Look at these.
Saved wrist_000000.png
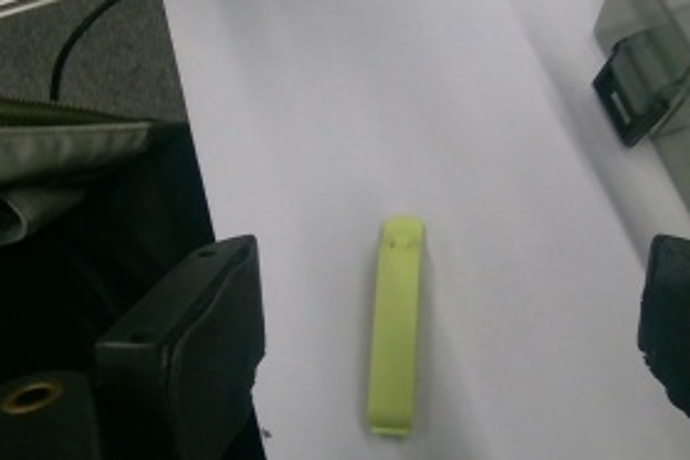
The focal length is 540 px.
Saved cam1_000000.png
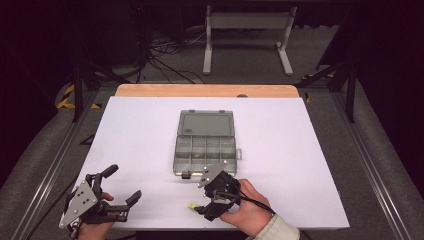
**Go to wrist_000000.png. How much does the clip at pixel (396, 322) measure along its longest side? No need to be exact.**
The longest visible dimension of the clip at pixel (396, 322) is 3 inches.

